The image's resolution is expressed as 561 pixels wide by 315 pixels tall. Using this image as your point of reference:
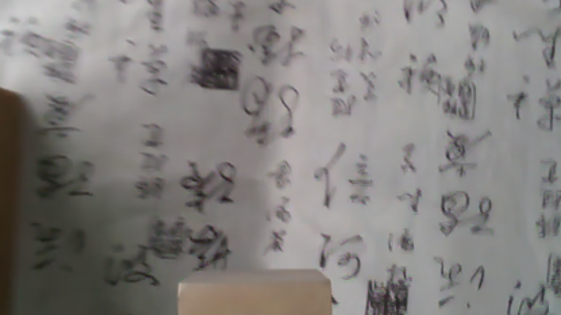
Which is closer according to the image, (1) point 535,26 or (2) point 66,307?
(2) point 66,307

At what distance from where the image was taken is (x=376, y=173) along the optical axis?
0.466 m

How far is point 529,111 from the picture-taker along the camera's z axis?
47.6 cm

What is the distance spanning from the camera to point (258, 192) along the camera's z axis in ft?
1.510

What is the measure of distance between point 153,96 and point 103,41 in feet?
0.185

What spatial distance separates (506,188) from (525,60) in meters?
0.100

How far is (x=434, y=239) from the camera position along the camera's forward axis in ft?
1.526

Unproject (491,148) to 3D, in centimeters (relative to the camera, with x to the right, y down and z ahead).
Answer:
(16.1, -0.7, 47.2)

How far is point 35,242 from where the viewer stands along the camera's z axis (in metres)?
0.450

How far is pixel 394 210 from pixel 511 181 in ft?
0.304

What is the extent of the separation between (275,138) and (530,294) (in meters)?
0.226

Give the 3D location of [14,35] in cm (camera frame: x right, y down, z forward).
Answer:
(-20.0, -9.1, 45.8)

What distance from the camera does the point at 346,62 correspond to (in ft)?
1.545

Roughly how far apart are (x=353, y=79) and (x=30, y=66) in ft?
0.801

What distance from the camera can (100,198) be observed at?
454 mm

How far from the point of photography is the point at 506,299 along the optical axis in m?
0.464

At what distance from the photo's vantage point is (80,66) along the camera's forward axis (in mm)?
460

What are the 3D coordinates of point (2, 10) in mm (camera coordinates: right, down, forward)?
(-209, -111, 459)

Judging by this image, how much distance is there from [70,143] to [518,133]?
0.340m
